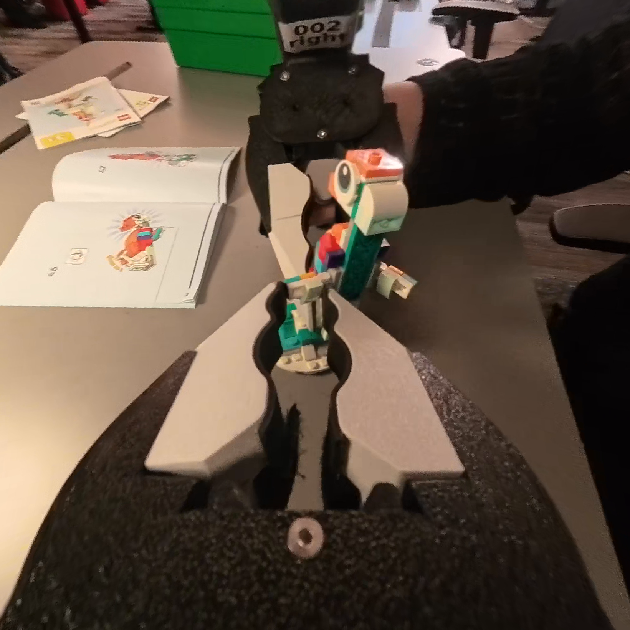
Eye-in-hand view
distance between the point at (350, 400) and the table @ (73, 393) (centimetres) = 19.6
farthest of the table @ (73, 393) and the point at (189, 364) = table @ (73, 393)
line length the point at (543, 417) to the point at (275, 161) (centimetres) = 21.6
depth order the point at (64, 106) vs the point at (256, 122) - farther = point at (64, 106)
the point at (543, 417) distance from lens (centimetres) = 18.2
sensor-to-point at (275, 161) distance (centimetres) = 18.7
